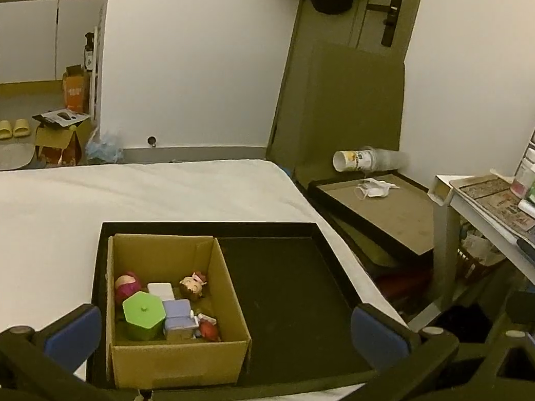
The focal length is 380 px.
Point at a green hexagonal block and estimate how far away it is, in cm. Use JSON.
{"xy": [143, 309], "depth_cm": 47.3}
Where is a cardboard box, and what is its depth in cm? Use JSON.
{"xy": [157, 258], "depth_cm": 55.4}
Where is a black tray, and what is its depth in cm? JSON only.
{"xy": [297, 295], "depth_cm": 62.2}
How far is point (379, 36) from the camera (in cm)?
123.9
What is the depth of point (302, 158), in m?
1.092
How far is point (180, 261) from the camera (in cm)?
56.4
